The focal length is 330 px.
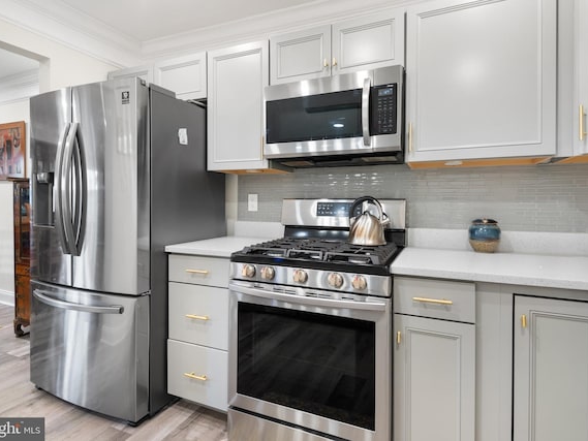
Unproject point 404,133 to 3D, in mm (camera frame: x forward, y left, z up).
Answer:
(1758, -592, 464)

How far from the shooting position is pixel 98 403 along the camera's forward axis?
75.1 inches

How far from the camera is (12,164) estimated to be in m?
4.01

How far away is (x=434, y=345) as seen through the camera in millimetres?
1367

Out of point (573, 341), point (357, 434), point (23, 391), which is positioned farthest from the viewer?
point (23, 391)

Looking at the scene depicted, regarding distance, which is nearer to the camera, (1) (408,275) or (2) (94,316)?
(1) (408,275)

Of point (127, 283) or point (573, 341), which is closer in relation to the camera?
point (573, 341)

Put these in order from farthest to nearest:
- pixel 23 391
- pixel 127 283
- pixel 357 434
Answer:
1. pixel 23 391
2. pixel 127 283
3. pixel 357 434

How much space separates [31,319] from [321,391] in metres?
1.92

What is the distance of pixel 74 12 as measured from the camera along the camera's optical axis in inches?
97.3

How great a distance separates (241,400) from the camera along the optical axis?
171cm

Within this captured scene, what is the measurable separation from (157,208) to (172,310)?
614mm

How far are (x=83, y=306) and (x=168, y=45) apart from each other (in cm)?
222

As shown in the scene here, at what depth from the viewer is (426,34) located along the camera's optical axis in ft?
5.49

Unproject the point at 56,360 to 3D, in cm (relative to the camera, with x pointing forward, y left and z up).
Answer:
(205, 143, -85)

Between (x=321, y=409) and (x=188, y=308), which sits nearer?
(x=321, y=409)

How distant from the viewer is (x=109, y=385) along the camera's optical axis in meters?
1.87

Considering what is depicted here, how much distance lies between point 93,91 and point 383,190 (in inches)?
70.3

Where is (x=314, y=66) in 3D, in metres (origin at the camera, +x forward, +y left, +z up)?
(1.95, -0.12, 0.90)

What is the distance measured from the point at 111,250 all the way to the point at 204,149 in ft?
2.92

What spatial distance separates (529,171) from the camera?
177 cm

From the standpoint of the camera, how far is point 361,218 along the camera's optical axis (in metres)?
1.88

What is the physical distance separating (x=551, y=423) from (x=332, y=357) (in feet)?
2.81
